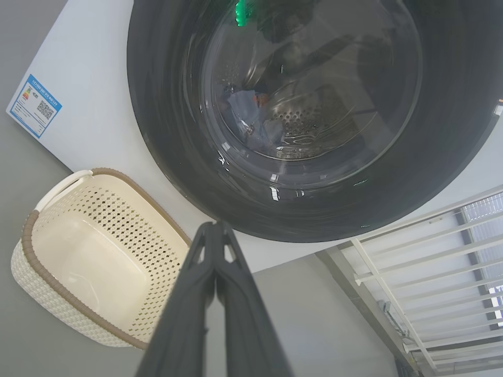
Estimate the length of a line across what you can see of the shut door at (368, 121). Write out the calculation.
True size ≈ 45.0 cm
Endpoints: (137, 121), (495, 121)
Size in the image = 495 − 137 = 358 px
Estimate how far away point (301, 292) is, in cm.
110.4
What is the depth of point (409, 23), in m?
0.282
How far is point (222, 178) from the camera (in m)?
0.415
